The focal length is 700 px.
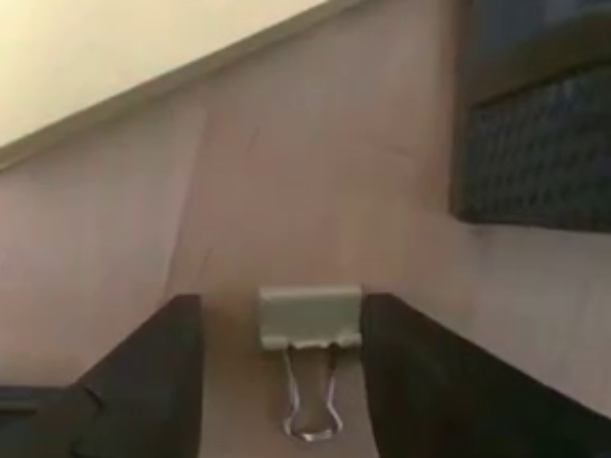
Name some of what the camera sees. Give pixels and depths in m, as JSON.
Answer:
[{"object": "small tan binder clip", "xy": [310, 317], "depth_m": 0.106}]

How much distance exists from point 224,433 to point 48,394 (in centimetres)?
2.8

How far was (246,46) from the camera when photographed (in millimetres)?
95

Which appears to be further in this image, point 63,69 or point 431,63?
point 431,63

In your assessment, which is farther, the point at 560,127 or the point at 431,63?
the point at 431,63

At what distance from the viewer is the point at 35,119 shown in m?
0.08

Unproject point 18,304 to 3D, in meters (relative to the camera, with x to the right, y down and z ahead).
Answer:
(-0.044, 0.012, 0.103)

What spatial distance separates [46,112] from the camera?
0.08 m

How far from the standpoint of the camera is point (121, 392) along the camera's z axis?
0.07m

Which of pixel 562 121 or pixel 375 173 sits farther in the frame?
pixel 375 173

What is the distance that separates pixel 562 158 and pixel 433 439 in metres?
0.03

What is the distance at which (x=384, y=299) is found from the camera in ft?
0.34

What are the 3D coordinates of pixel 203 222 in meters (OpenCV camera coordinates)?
(-0.016, -0.001, 0.105)

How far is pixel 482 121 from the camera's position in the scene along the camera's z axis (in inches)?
3.82

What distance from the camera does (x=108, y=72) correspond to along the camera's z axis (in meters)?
0.09

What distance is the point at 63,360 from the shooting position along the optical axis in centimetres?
10.4

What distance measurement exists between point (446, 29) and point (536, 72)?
2.8 cm

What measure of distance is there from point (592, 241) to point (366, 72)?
1.63 inches
